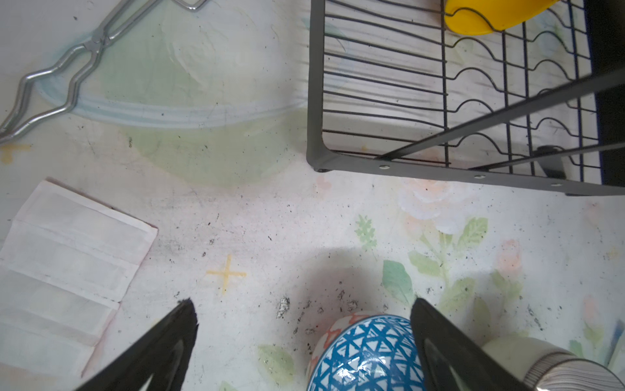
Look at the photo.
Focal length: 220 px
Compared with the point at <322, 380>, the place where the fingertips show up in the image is higher.
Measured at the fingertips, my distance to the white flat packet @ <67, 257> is 19.5 cm.
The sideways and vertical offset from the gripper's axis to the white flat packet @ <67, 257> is 18.0 cm left and 3.2 cm down.
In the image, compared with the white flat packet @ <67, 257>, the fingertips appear lower.
